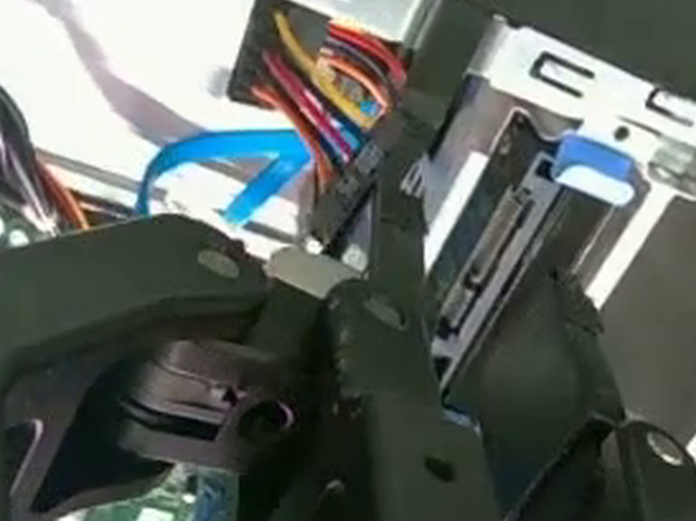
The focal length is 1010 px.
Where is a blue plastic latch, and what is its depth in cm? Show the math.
Location: (595, 169)
Edge pixels: (557, 154), (633, 184)
Size in the image = √((633 - 557)² + (184 - 154)²) = 82 px
Real size ≈ 1.7 cm
Depth = focal length · real size / size in the image = 1010 · 1.7 / 82 = 20.9 cm
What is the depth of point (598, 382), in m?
0.137
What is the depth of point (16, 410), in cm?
9.0
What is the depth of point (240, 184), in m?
0.365
